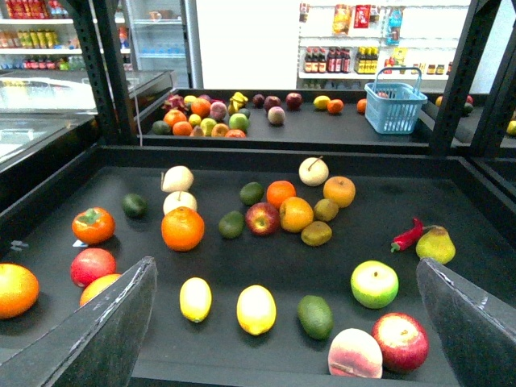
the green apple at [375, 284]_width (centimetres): 8
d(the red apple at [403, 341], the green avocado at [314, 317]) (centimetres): 13
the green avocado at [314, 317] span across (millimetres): 60
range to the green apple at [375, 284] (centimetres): 57
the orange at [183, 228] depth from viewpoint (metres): 0.69
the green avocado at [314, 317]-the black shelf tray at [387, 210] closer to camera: green avocado
